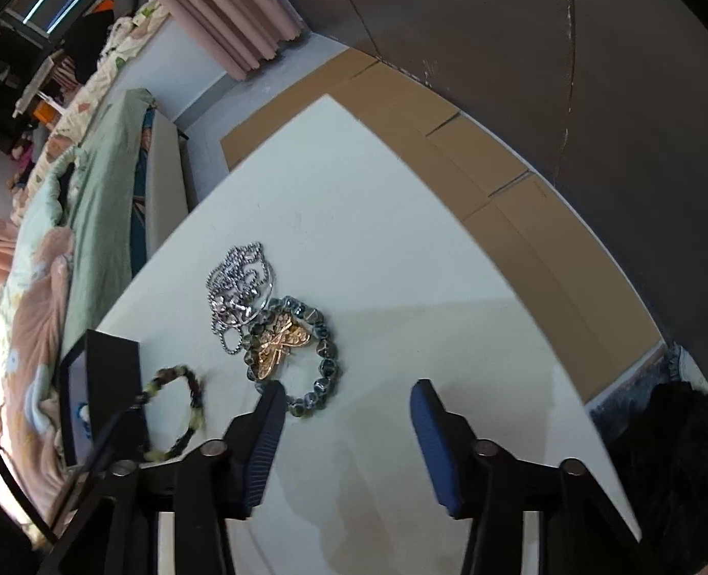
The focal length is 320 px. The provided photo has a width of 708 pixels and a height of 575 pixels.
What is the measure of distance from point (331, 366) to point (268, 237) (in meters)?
0.102

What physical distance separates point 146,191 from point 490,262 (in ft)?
3.049

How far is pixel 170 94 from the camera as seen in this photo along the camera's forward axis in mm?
1169

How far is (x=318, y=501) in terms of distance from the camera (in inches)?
5.48

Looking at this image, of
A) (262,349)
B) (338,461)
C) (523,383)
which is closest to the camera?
(523,383)

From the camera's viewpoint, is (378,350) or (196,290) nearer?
(378,350)

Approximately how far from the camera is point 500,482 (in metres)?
0.061

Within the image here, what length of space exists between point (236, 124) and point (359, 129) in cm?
120.6

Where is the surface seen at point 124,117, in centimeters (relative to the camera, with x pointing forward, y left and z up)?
(78.5, 81.2, 63.4)

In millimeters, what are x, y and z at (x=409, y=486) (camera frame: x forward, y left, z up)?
(125, -27, -92)

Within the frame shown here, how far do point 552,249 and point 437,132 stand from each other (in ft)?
1.342

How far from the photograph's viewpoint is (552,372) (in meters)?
0.113

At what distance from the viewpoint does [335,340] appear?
0.539 feet

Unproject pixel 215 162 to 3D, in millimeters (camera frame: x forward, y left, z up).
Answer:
(1098, 545, 506)

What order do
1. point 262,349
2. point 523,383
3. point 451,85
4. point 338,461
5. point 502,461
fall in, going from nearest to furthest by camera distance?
point 502,461
point 523,383
point 338,461
point 262,349
point 451,85

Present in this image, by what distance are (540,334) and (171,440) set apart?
0.258 metres

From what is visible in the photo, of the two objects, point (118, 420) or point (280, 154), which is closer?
point (118, 420)

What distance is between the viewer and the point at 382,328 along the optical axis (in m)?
0.155

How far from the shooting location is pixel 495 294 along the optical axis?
135mm

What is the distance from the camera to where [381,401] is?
0.474 ft

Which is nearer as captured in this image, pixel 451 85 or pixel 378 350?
pixel 378 350

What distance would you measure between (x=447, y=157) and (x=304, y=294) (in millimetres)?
645

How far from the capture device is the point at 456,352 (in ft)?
0.446
